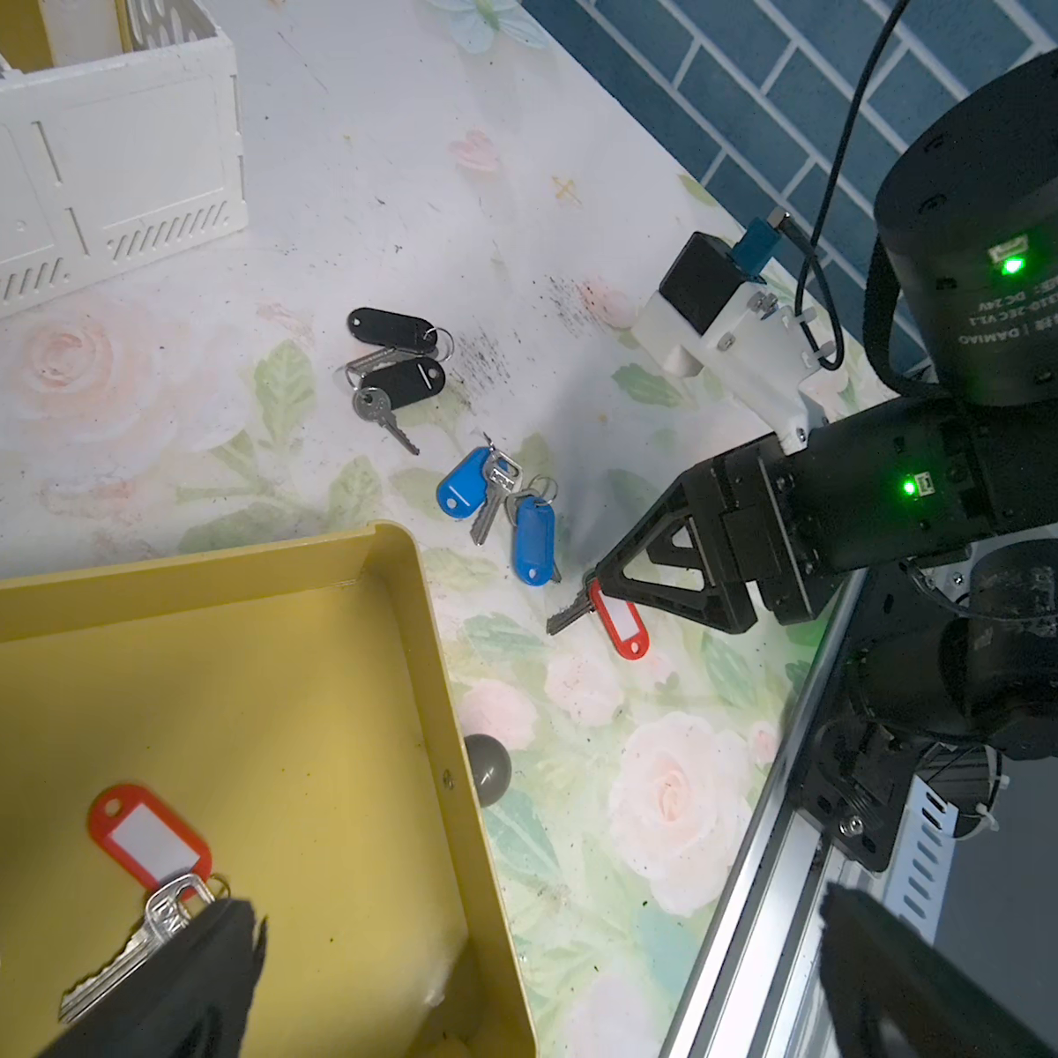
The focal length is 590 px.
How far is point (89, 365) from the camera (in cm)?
26.6
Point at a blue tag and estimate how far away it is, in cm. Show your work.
Location: (534, 516)
Endpoints: (534, 496), (534, 585)
Apparent span = 585 − 496 = 89 px
Real span ≈ 4.6 cm
Distance = focal length × real span / apparent span = 590 × 4.6 / 89 = 30.5 cm
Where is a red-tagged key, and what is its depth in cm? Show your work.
Location: (140, 831)
Endpoints: (99, 794), (184, 873)
Apparent span = √((184 − 99)² + (873 − 794)²) = 116 px
Real span ≈ 4.2 cm
Distance = focal length × real span / apparent span = 590 × 4.2 / 116 = 21.4 cm
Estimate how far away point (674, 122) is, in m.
0.511
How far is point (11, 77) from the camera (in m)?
0.204
